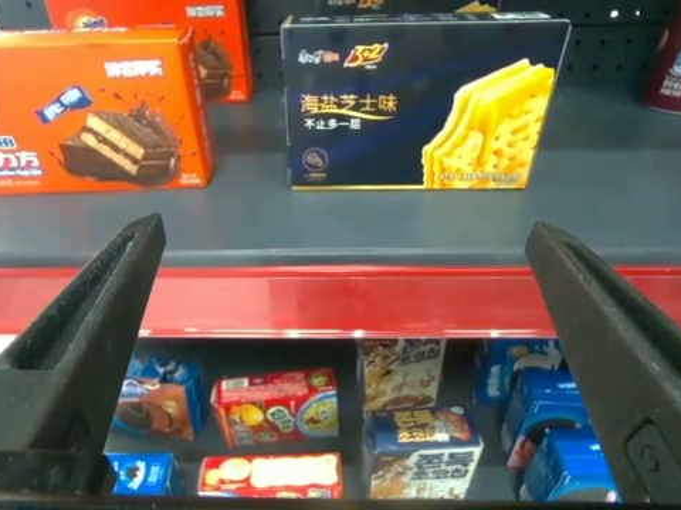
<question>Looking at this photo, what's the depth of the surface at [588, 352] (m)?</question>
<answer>I'd estimate 0.102 meters.</answer>
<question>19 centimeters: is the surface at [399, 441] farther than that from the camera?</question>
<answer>yep</answer>
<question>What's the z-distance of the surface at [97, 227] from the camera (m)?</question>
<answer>Roughly 0.275 meters.</answer>
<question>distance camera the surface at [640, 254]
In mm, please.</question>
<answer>Maybe 267 millimeters.</answer>
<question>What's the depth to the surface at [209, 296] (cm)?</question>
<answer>Roughly 25.6 centimeters from the viewpoint.</answer>
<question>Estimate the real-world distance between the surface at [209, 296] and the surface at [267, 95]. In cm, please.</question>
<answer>Around 27.3 centimeters, point to point.</answer>
